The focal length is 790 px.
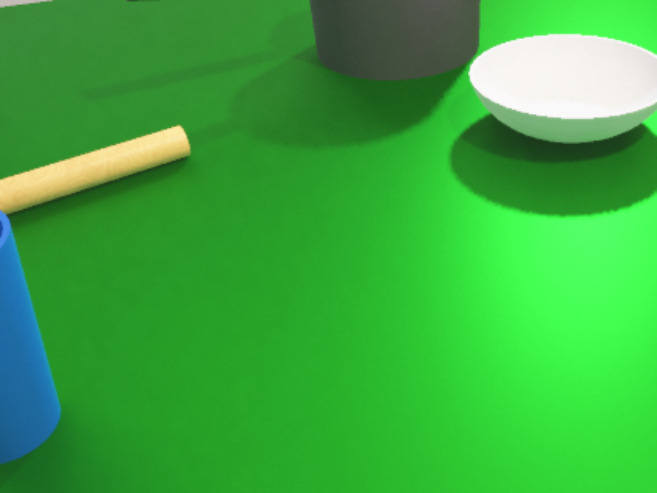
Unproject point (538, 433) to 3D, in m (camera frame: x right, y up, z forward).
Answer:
(0.103, -0.092, 0.381)

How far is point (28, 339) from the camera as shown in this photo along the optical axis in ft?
1.278

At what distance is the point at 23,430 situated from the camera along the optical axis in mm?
405

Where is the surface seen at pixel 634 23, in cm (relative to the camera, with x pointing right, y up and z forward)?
(32.1, 23.4, 78.6)

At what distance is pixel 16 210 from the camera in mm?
597

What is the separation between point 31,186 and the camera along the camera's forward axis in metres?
0.591

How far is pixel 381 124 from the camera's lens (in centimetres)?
65.8

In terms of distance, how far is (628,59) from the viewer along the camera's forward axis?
0.641 m

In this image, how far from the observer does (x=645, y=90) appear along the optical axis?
61.7 centimetres

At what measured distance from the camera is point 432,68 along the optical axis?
0.723 metres

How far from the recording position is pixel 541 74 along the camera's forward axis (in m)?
0.671
